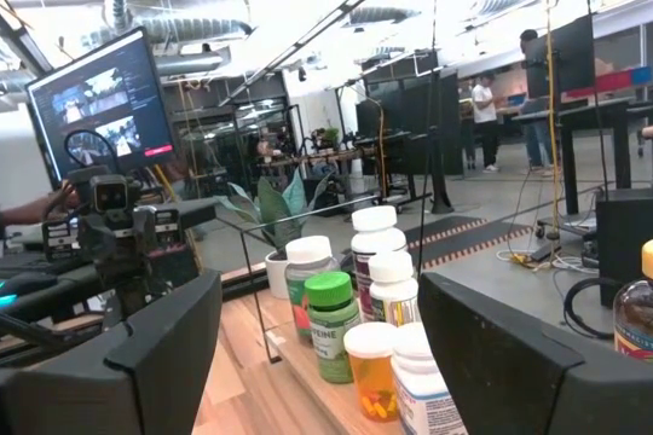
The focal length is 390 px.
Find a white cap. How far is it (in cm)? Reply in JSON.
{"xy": [377, 218], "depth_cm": 44.9}
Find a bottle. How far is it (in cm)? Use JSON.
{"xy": [334, 313], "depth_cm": 35.3}
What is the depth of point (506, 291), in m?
2.271
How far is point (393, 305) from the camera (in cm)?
38.8
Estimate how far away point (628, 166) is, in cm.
242.0
